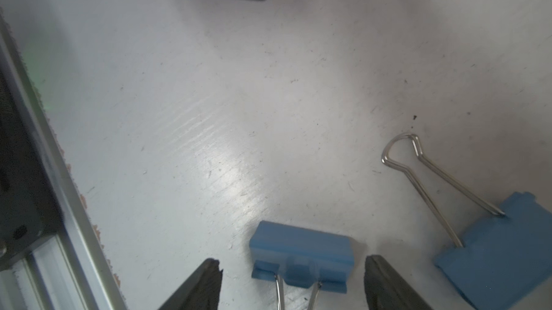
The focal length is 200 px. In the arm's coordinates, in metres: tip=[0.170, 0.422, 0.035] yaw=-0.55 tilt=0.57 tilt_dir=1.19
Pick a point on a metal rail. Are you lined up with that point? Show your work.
Metal rail: pixel (65, 203)
Where the gripper would land: (288, 260)
Gap right in the image ≈ -0.144 m
Gap up in the image ≈ 0.020 m
Image right, in the arm's axes = (cos(yaw), sin(yaw)) = (cos(-0.55), sin(-0.55)) = (0.853, -0.523)
Image up, in the arm's axes = (-sin(yaw), cos(yaw)) = (0.523, 0.853)
Move = gap right × image right + gap up × image up = -0.144 × (0.853, -0.523) + 0.020 × (0.523, 0.853) = (-0.112, 0.092) m
Target = tip + move = (0.170, 0.422) + (-0.112, 0.092) = (0.058, 0.514) m
Distance to move = √((-0.112)² + 0.092²) = 0.145 m
Lined up (within 0.02 m)? 0.145 ≥ 0.02, so no
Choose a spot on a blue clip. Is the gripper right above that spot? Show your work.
Blue clip: pixel (301, 253)
Where the gripper would land: (288, 260)
Gap right in the image ≈ 0.006 m
Gap up in the image ≈ 0.004 m
Image right, in the arm's axes = (cos(yaw), sin(yaw)) = (cos(-0.55), sin(-0.55)) = (0.853, -0.523)
Image up, in the arm's axes = (-sin(yaw), cos(yaw)) = (0.523, 0.853)
Move = gap right × image right + gap up × image up = 0.006 × (0.853, -0.523) + 0.004 × (0.523, 0.853) = (0.007, 0.000) m
Target = tip + move = (0.170, 0.422) + (0.007, 0.000) = (0.177, 0.422) m
Distance to move = √(0.007² + 0.000²) = 0.007 m
Lined up (within 0.02 m)? 0.007 < 0.02, so yes
